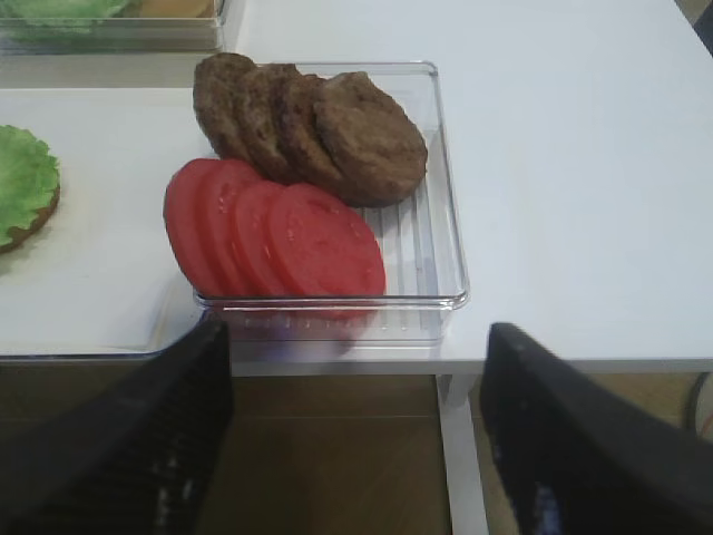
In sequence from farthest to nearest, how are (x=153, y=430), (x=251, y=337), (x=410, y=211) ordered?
1. (x=410, y=211)
2. (x=251, y=337)
3. (x=153, y=430)

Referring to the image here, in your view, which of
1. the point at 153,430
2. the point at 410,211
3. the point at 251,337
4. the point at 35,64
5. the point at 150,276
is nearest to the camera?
the point at 153,430

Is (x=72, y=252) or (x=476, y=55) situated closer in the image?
(x=72, y=252)

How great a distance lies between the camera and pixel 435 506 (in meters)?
1.043

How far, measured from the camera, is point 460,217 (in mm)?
354

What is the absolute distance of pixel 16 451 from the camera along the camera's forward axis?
6.5cm

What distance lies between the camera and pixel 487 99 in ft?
1.406

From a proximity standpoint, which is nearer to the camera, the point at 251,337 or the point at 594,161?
the point at 251,337

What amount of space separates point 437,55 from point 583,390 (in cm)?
42.2

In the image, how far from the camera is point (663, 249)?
342 millimetres

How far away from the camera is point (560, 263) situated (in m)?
0.333

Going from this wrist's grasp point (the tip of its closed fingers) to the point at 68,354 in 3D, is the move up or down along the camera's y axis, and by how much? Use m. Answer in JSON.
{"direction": "down", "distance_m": 0.029}

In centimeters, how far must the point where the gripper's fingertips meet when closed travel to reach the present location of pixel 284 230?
16.6

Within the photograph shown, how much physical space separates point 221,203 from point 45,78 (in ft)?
0.838

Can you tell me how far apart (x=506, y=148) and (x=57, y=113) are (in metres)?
0.332

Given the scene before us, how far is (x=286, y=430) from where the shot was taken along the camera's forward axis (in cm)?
113.0

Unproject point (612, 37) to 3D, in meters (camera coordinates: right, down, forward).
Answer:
(0.222, -0.188, 0.483)

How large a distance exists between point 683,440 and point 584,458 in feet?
0.042

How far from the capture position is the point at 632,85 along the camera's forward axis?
44.1cm

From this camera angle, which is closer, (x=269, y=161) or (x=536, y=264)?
(x=269, y=161)

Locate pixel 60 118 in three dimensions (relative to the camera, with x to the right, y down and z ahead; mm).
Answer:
(-220, -97, 403)

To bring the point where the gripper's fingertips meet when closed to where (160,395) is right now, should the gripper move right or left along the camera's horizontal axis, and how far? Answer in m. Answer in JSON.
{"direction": "left", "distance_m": 0.030}

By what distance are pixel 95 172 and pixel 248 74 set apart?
132mm

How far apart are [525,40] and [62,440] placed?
0.493m

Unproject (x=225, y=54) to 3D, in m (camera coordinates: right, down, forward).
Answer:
(-0.080, -0.118, 0.327)

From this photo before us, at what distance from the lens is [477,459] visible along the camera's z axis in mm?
1082

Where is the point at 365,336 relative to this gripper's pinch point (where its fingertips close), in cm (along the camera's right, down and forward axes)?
(0.4, 2.2, 17.9)
